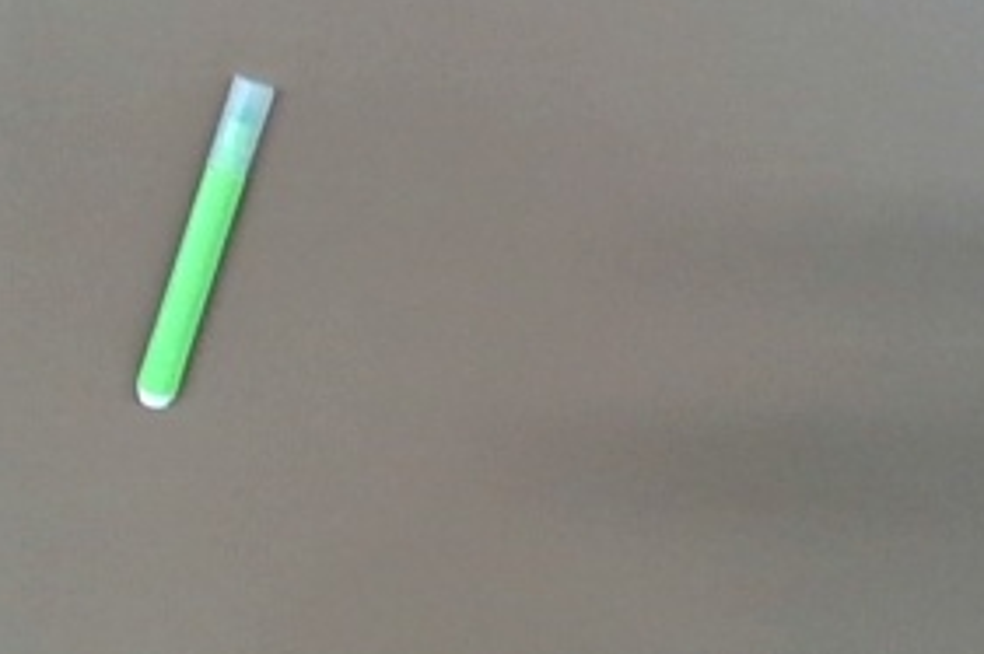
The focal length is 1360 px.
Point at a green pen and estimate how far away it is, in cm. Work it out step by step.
Position in the image: (243, 117)
Edges: (150, 407), (255, 81)
Apparent size = √((255 - 150)² + (407 - 81)²) = 342 px
True size ≈ 13.4 cm
Depth = focal length · true size / apparent size = 1360 · 13.4 / 342 = 53.3 cm
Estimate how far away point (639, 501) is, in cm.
54.7
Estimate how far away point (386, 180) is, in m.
0.514
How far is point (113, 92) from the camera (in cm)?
50.6
